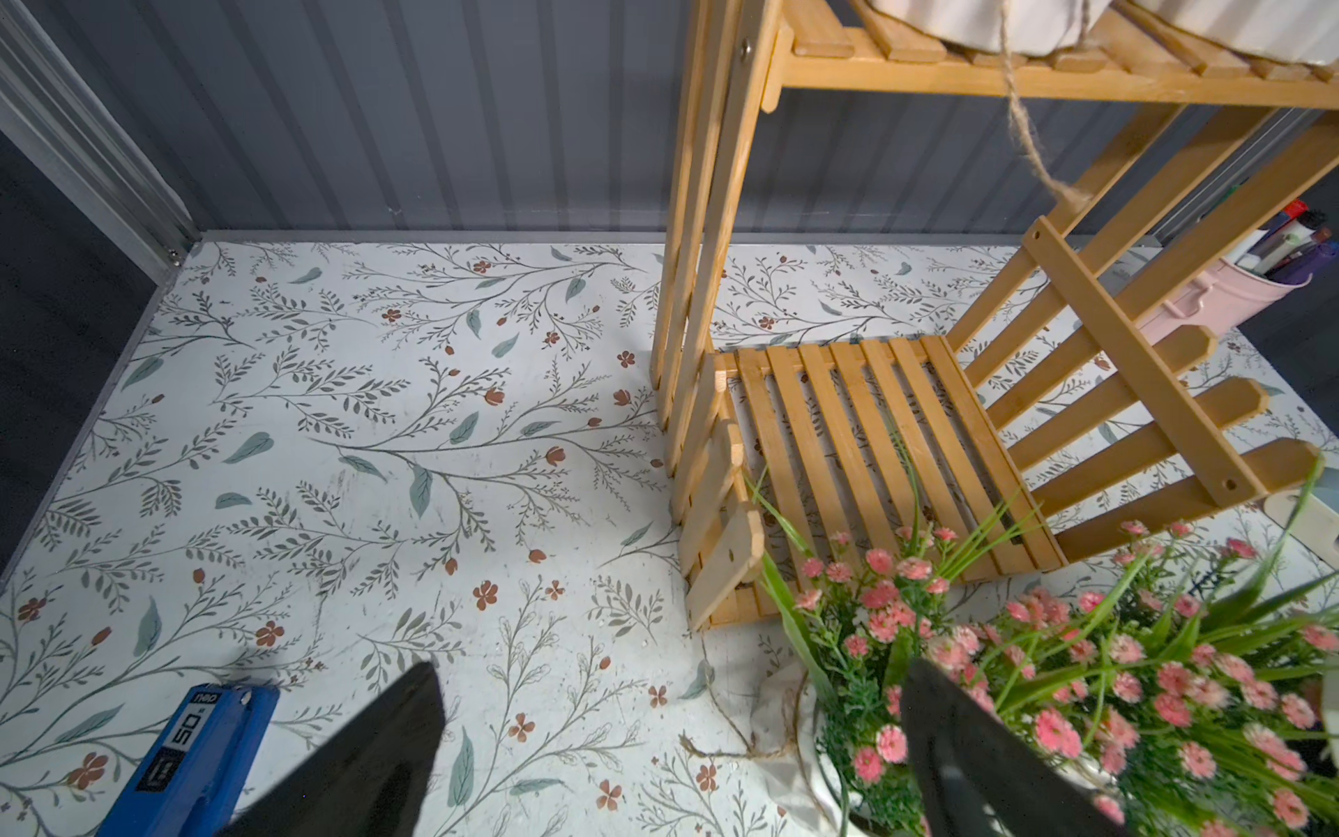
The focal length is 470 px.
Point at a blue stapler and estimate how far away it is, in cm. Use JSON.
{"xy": [178, 797], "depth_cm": 22.2}
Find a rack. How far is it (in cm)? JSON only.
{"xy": [764, 47], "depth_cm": 13.9}
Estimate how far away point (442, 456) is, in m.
0.358
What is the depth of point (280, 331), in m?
0.396
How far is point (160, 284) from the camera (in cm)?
45.1
